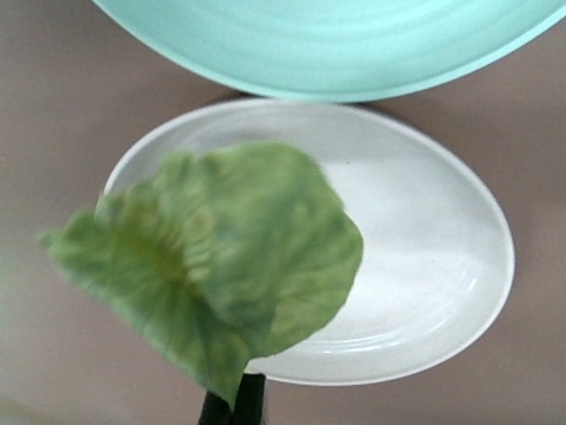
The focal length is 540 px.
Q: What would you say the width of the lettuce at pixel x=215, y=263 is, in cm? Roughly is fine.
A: It measures about 7 centimetres.
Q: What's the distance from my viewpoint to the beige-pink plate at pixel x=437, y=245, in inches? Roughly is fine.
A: It's roughly 10 inches from the lens.
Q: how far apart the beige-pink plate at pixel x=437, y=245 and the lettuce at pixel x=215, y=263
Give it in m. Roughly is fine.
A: Roughly 0.15 metres in a straight line.
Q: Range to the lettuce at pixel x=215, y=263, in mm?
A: The depth is 142 millimetres.
